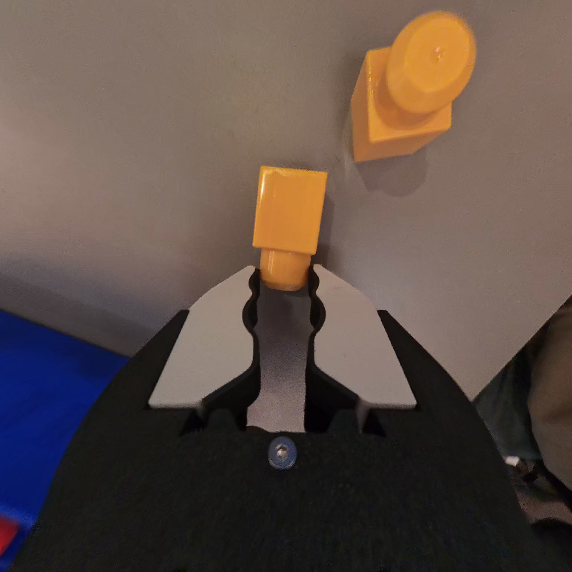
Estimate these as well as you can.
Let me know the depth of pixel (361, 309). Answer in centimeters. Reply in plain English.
About 9.4 centimeters from the camera.
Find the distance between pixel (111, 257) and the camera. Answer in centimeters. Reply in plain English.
It's 16.6 centimeters away.
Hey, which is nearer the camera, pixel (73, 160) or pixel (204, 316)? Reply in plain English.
Closer: pixel (204, 316)
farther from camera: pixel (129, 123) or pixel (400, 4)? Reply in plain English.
I think pixel (129, 123).
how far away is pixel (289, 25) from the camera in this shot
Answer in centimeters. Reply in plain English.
About 12.1 centimeters.
